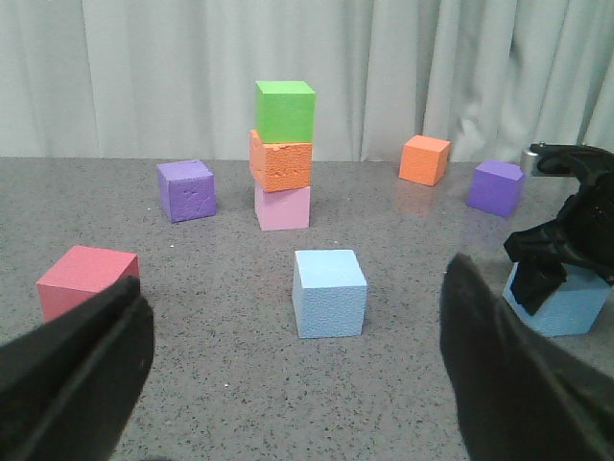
Query: Does the spot at (111, 350) appear deeper in the image than the spot at (194, 437)?
Result: no
Query: Along the viewing direction, how far away is the spot at (285, 18) in cm?
Result: 73.1 cm
Query: From where the camera stands, is the spot at (238, 376) or the spot at (560, 67) closer?
Result: the spot at (238, 376)
Query: Of the spot at (402, 36) and the spot at (414, 434), which sits deeper in the scene?
Result: the spot at (402, 36)
Query: Using depth, how far is the spot at (560, 67) from the spot at (402, 36) in cm?
Result: 29.3 cm
